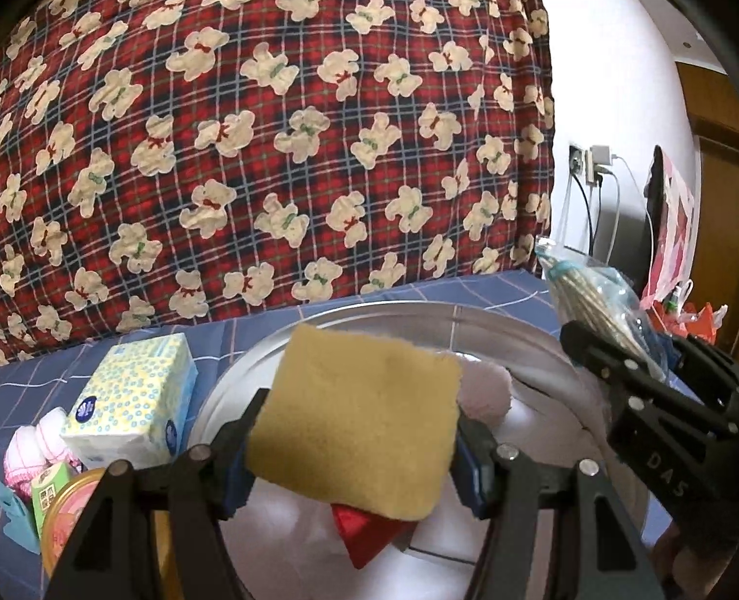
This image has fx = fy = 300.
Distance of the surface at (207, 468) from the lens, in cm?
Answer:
It's roughly 6.4 cm from the lens.
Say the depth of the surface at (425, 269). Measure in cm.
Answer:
It's about 48.9 cm away.
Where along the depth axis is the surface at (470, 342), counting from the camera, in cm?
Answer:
The camera is 26.9 cm from the surface at (470, 342).
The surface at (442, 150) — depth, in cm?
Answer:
Maybe 40.7 cm.
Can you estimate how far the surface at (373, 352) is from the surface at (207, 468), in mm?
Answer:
66 mm or so.
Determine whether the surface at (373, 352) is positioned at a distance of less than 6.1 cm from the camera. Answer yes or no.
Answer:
No.
